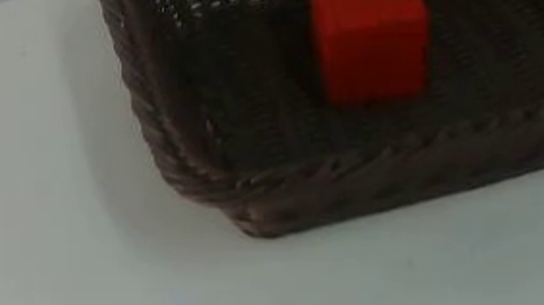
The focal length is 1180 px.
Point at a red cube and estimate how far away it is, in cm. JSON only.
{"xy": [369, 27], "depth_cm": 56.1}
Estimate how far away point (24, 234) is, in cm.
57.5
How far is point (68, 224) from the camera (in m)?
0.578
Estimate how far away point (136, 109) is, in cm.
52.8
